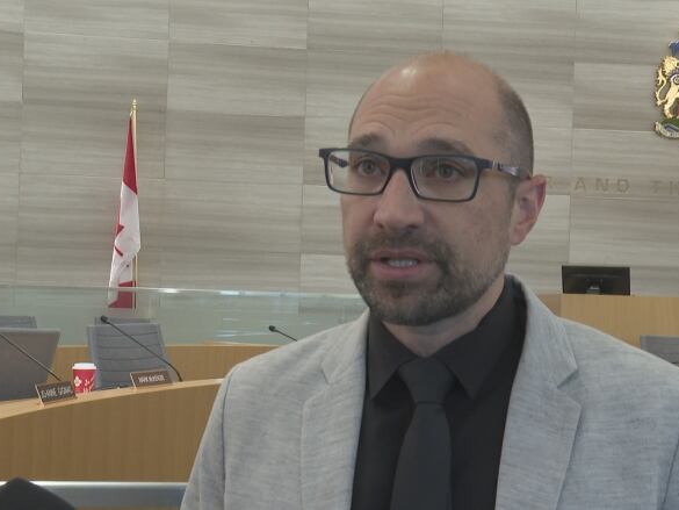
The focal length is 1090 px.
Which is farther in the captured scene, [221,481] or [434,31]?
[434,31]

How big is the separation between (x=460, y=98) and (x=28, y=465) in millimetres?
2573

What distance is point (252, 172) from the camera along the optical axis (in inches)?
419

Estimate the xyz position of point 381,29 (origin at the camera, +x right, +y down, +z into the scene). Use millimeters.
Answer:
(415, -2233, 10774)

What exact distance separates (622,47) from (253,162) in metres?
3.91

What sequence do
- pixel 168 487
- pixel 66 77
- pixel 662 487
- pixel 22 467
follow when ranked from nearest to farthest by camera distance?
1. pixel 662 487
2. pixel 168 487
3. pixel 22 467
4. pixel 66 77

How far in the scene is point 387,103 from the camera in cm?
128

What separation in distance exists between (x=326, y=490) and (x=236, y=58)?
31.7ft

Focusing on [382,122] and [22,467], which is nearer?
[382,122]

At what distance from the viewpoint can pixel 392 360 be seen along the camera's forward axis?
1308 mm

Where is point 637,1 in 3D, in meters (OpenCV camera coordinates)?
(3.03, -2.57, 10.98)

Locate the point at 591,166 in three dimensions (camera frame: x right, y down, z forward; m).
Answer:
(2.55, -0.89, 10.94)

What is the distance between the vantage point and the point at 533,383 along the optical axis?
125 cm

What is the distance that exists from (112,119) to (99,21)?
3.07 ft

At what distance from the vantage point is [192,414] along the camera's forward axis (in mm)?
4067

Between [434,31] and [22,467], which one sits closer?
[22,467]

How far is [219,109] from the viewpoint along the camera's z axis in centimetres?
1060

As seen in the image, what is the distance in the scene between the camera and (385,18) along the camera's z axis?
35.4 ft

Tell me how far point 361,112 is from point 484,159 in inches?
6.6

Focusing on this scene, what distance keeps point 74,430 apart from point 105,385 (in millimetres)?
2125

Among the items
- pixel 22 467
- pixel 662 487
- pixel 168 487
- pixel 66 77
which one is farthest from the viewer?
pixel 66 77

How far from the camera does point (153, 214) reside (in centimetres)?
1053

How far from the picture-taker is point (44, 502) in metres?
1.19
